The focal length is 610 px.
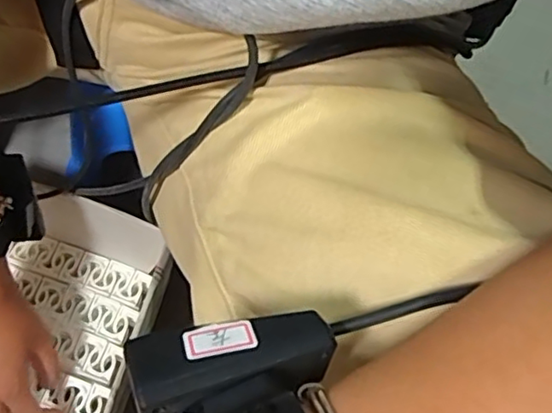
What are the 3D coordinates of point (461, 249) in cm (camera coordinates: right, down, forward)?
(6.9, 1.7, 25.4)

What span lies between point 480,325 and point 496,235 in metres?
0.08

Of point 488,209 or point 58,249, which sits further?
point 58,249

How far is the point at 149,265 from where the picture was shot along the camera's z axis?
0.55m

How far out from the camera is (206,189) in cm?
34.1

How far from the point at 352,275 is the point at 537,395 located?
0.11 metres

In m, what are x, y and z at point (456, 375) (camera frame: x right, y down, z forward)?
(0.045, 0.045, 0.172)

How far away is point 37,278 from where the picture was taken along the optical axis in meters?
0.55

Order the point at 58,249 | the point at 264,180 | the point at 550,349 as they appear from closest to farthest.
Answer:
the point at 550,349 < the point at 264,180 < the point at 58,249

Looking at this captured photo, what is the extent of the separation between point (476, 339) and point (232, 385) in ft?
0.24

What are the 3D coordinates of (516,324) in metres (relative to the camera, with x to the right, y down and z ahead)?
(0.063, 0.032, 0.181)

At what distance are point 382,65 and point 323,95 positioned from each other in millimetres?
39

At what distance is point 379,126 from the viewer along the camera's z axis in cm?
29.7

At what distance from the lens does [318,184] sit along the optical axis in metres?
0.29

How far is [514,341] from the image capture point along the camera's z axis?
0.582ft

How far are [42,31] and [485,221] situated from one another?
29.2 cm

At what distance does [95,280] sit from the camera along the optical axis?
21.86 inches

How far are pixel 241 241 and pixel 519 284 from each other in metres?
0.15

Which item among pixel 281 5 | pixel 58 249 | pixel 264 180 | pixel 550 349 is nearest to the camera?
pixel 550 349

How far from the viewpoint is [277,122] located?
0.32 metres

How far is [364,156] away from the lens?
11.57 inches
